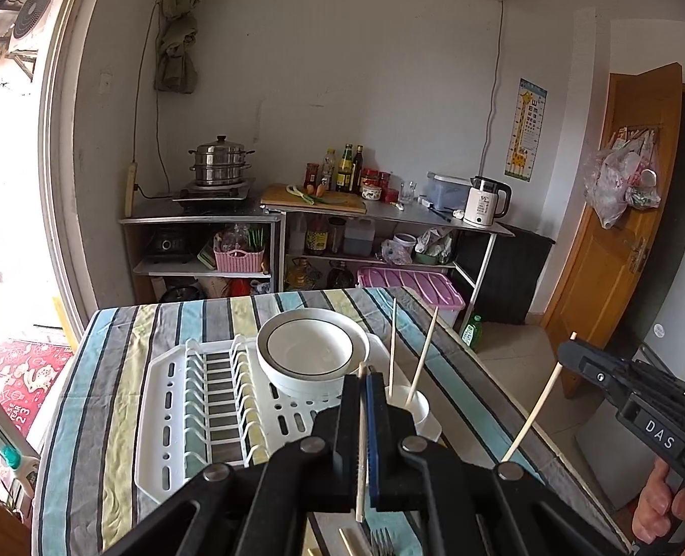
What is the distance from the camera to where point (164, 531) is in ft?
0.142

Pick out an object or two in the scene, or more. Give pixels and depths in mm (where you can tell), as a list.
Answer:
- white dish rack (174, 410): 352 mm
- pale wooden chopstick (361, 480)
- white cutlery cup (419, 407)

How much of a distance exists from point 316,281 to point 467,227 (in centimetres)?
87.2

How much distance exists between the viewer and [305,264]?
1.710 metres

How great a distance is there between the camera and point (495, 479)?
0.058m

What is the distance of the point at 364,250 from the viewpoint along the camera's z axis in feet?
5.506

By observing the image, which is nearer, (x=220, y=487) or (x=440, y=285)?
(x=220, y=487)

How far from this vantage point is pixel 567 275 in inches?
69.63

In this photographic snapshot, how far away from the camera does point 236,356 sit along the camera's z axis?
462mm

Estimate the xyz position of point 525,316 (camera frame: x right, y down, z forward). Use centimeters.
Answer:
(134.1, 26.2, 198.1)

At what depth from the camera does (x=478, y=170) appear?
1689mm

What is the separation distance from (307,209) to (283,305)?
69.5 cm

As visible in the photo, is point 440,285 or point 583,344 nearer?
point 583,344

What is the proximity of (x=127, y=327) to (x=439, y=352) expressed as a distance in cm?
59.9

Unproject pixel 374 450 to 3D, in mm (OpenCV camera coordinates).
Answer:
(8, 47, 76)

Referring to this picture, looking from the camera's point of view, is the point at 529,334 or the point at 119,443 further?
the point at 529,334

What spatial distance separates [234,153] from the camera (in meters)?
1.243

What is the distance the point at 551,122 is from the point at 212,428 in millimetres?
2351
